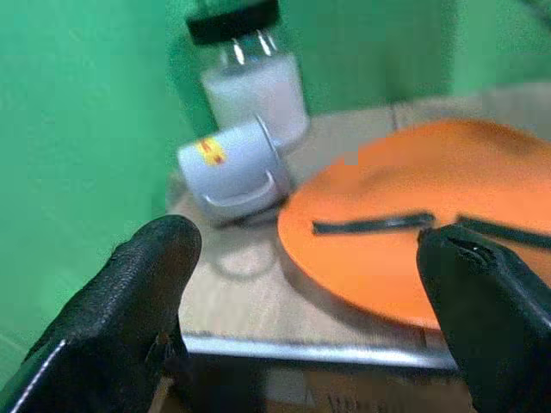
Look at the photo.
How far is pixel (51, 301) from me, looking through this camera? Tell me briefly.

Roughly 10.2 inches.

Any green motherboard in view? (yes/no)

No.

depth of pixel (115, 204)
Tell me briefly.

Estimated at 12.2 inches.

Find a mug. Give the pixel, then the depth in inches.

(234, 166), 11.9 inches

